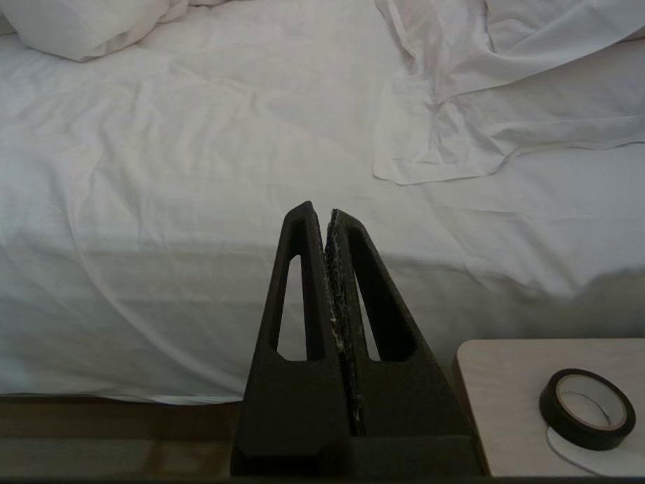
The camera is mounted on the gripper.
> distance from the side table located at 507,380 to the point at 624,22?
Around 321 mm.
> How far is the tape roll located at 588,408 from where the picture was taken?
Around 341 mm.
> How far is the point at 139,385 located from the tape roll located at 588,408?
Around 431 mm.
